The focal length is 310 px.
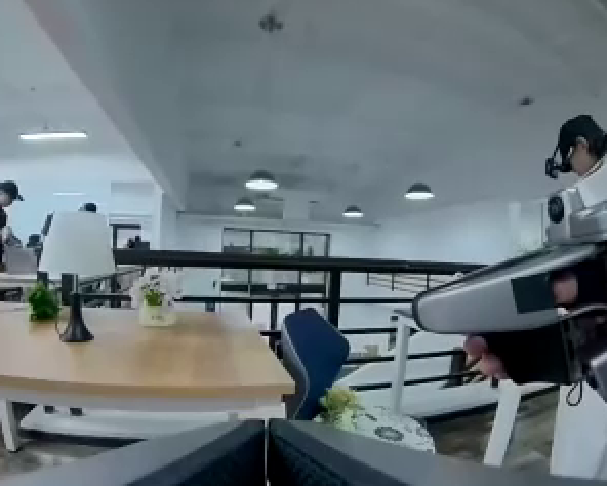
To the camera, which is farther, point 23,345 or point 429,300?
point 23,345

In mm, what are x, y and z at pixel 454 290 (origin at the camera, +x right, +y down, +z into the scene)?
(89, 26, 174)

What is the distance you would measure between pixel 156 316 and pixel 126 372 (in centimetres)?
41.9

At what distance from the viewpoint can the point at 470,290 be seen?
0.546ft

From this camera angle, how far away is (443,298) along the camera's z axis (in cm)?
17.6

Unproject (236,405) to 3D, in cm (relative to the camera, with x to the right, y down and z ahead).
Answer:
(-13.7, 34.6, 59.5)

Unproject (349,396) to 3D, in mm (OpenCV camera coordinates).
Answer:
(175, 548, 1032)

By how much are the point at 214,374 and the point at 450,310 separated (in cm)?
60.3

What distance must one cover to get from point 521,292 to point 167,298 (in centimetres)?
101.0

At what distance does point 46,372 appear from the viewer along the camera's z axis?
0.498m

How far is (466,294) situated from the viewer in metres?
0.167

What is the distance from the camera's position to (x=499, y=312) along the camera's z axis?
156 millimetres

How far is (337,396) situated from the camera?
1.024 metres

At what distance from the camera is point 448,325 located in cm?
17.4

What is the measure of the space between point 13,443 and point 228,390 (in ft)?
5.193

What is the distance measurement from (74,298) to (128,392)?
0.412 m

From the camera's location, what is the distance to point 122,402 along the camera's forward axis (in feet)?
1.705

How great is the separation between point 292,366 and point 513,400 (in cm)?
87.1

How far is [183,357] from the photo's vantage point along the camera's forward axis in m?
0.716
